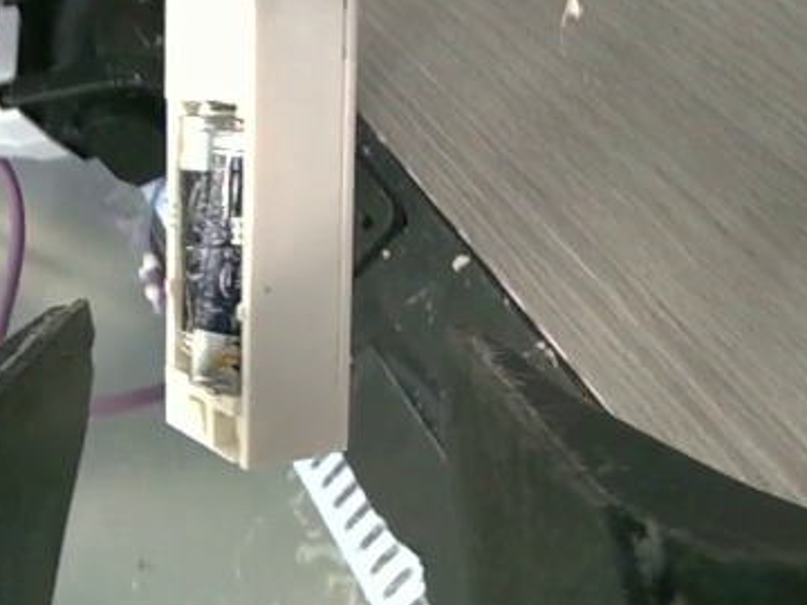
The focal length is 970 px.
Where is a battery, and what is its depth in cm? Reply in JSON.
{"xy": [214, 128], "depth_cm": 16.0}
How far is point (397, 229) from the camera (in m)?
0.434
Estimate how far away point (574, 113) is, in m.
0.389
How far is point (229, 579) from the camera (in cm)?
45.3
